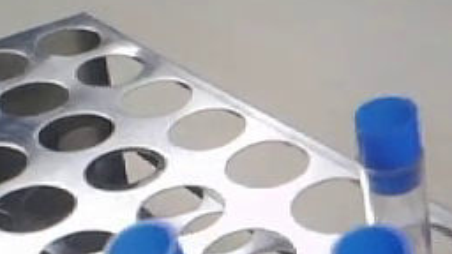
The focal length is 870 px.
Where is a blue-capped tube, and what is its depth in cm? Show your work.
Pixel: (389, 136)
Opposite edges: (365, 197), (424, 190)
Size in the image = √((424 - 365)² + (197 - 190)²) = 59 px
True size ≈ 1.1 cm
Distance from the camera = focal length · true size / size in the image = 870 · 1.1 / 59 = 16.2 cm
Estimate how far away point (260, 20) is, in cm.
49.9
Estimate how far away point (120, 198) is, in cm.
21.0
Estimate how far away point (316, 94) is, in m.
0.42
